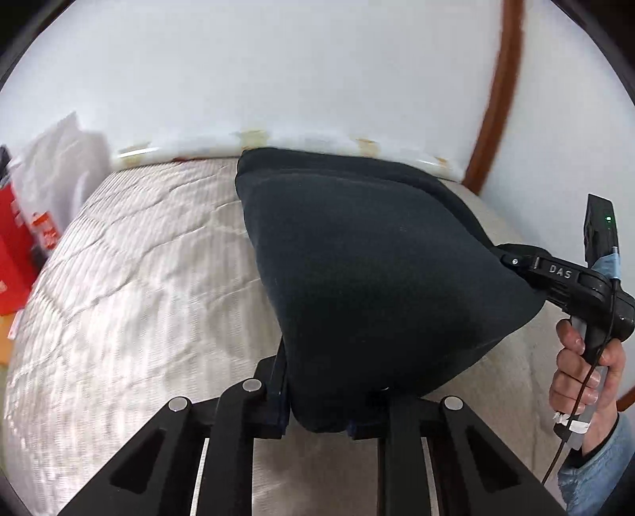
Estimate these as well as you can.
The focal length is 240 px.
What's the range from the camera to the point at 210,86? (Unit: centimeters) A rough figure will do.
34 centimeters
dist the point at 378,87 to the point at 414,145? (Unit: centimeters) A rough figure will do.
19 centimeters
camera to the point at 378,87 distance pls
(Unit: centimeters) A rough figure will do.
42 centimeters
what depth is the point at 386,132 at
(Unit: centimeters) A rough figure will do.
50 centimeters
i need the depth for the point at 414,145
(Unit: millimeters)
536 millimeters
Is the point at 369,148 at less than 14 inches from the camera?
no
